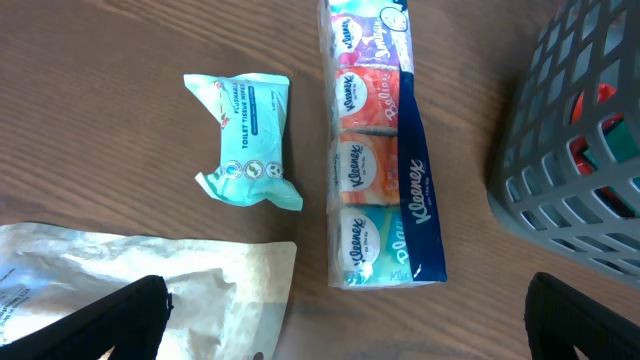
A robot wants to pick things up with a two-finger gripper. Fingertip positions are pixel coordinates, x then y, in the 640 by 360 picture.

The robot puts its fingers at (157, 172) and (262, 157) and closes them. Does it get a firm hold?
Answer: No

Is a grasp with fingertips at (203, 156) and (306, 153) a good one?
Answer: Yes

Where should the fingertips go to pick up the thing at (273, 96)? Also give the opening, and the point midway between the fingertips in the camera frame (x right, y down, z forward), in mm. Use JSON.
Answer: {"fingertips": [[210, 143], [298, 136]], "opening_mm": 72, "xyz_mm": [-55, -33, 266]}

